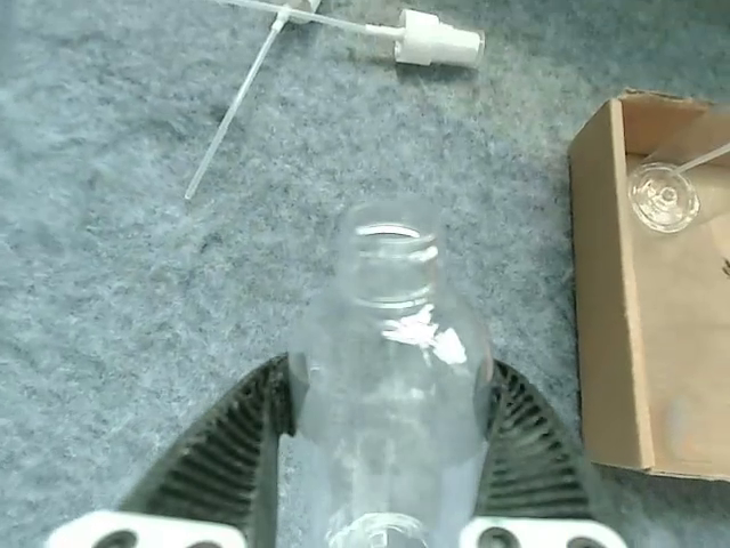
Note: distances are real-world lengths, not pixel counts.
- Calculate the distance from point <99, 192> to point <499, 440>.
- 20.3 centimeters
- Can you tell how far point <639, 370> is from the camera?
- 19.1 centimeters
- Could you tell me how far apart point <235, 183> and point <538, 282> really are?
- 14.8 centimeters
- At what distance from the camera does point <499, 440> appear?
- 10.0 centimeters
